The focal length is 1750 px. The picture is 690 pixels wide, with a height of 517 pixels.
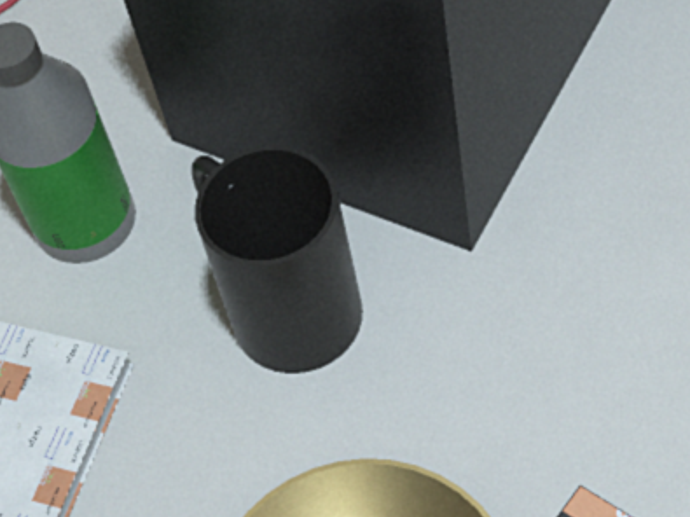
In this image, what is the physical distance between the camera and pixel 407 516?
896 millimetres

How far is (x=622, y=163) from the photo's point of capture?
1.007 meters

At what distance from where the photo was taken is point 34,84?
906mm

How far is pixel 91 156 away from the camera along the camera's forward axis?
3.119 ft

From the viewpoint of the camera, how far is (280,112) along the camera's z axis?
963mm

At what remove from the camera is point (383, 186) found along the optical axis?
3.197ft
